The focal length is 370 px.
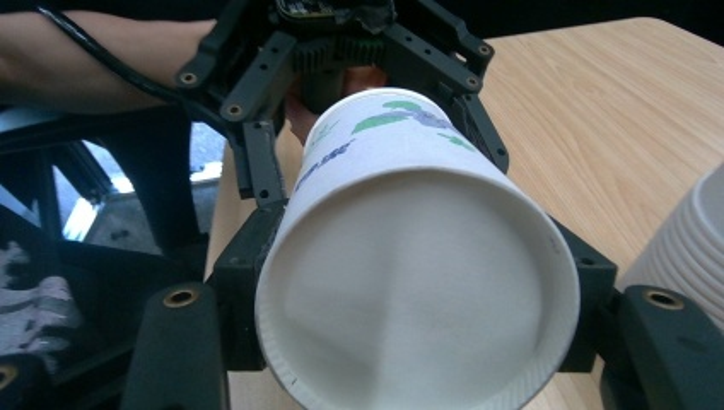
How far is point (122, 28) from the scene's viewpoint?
0.284 metres

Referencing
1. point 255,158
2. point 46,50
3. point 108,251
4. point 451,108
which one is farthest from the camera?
point 108,251

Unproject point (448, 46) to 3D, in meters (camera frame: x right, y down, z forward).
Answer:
(0.040, -0.073, 0.171)

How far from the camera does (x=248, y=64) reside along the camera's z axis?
0.529ft

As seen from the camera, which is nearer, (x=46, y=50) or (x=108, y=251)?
(x=46, y=50)

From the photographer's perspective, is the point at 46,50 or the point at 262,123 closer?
the point at 262,123

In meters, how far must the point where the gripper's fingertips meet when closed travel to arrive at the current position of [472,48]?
0.102

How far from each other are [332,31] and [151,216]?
42.2cm

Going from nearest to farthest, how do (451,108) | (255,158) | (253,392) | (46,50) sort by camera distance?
(255,158) → (451,108) → (253,392) → (46,50)

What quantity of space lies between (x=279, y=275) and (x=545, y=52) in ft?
1.717

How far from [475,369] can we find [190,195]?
485mm

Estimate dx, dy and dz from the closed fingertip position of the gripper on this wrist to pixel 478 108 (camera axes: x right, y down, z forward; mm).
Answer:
(39, -45, 37)

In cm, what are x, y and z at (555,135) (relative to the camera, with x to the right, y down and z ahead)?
(18.5, -6.5, 35.2)

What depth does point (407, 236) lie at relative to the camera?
0.069 metres

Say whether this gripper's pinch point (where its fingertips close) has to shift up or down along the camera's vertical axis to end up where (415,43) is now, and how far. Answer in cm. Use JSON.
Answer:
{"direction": "up", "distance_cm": 7.6}

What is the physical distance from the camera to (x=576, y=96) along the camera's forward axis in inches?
15.63

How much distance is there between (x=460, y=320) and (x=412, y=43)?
12.7cm

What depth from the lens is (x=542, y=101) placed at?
395 millimetres

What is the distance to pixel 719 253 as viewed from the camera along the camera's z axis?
141mm

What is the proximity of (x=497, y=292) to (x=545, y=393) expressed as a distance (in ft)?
0.541

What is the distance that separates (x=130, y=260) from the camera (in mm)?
349

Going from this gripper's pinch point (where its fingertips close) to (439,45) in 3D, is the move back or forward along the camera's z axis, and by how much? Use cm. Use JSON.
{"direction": "forward", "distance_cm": 6.1}

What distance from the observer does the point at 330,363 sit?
2.97 inches

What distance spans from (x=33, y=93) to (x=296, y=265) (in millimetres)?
383

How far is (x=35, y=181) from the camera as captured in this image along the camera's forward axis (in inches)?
39.41

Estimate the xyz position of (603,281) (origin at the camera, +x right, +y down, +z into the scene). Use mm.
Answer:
(50, 16, 77)

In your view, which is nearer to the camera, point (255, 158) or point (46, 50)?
point (255, 158)
